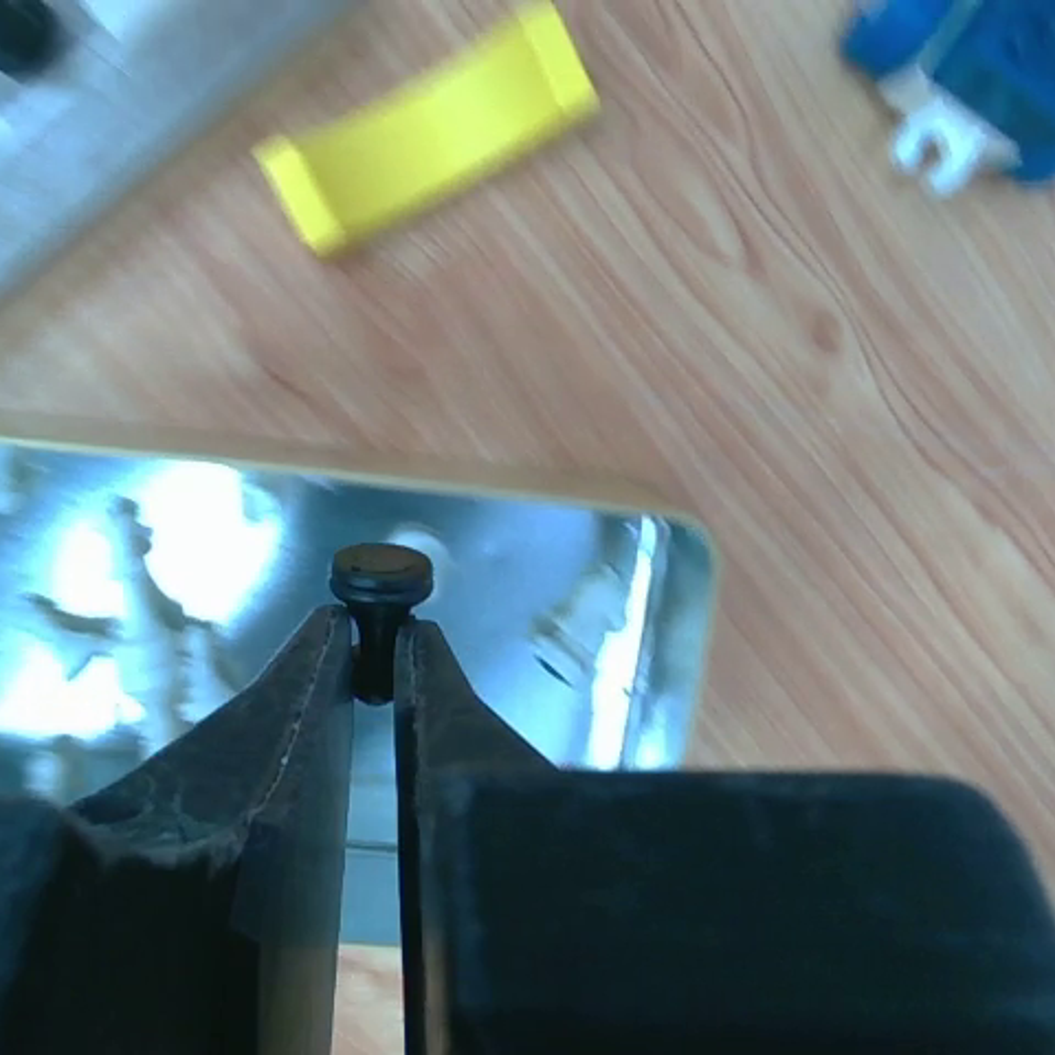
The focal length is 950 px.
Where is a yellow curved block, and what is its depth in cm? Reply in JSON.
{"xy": [365, 170], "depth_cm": 23.0}
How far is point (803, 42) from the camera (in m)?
0.242
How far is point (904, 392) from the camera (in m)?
0.260
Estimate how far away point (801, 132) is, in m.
0.246
